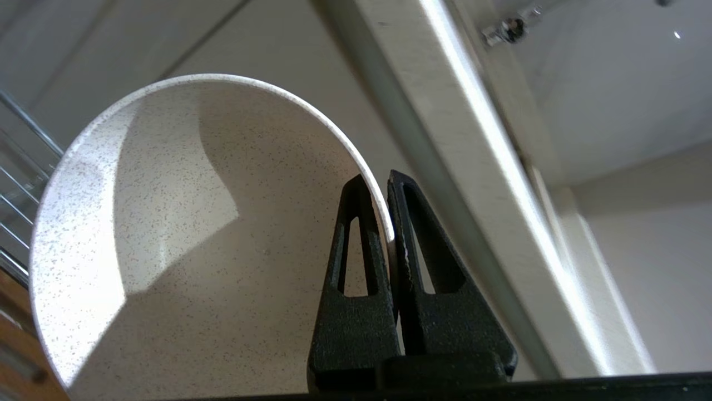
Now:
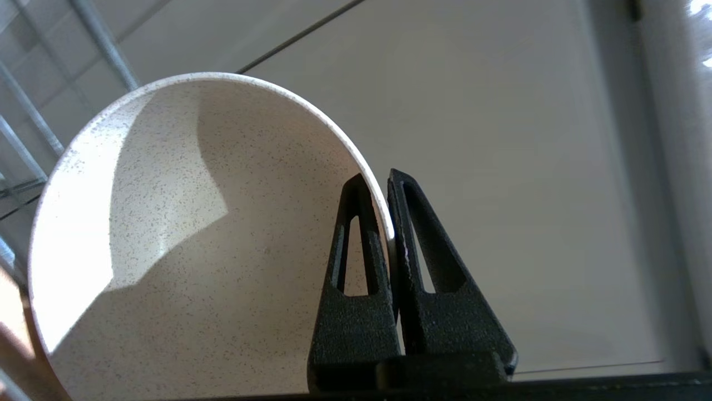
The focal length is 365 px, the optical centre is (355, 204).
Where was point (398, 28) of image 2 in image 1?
[231, 62]
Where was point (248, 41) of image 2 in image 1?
[140, 82]
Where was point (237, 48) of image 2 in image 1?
[134, 87]
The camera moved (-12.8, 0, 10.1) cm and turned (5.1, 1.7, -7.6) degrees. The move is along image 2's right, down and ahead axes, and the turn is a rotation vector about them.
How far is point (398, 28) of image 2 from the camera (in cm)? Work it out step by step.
In image 1: (231, 62)
Lens distortion: small
Corrected for the turn = (231, 62) rotated by (-5.1, -1.7, 7.6) degrees = (240, 82)
Disparity in x = 240 − 398 = -158 px
Pixels from centre = 240 − 355 = -115 px
Depth = (focal length × move right − pixels from centre × move ahead) ÷ disparity = (365 × (-12.8) − (-115) × 10.1) ÷ (-158) = (-4672 − (-1161.5)) ÷ (-158) = -3510.5 ÷ (-158) = 22.2 cm
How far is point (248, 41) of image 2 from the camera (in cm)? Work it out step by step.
In image 1: (140, 82)
Lens distortion: small
Corrected for the turn = (140, 82) rotated by (-5.1, -1.7, 7.6) degrees = (147, 88)
Disparity in x = 147 − 248 = -101 px
Pixels from centre = 147 − 355 = -208 px
Depth = (focal length × move right − pixels from centre × move ahead) ÷ disparity = (365 × (-12.8) − (-208) × 10.1) ÷ (-101) = (-4672 − (-2100.8)) ÷ (-101) = -2571.2 ÷ (-101) = 25.5 cm
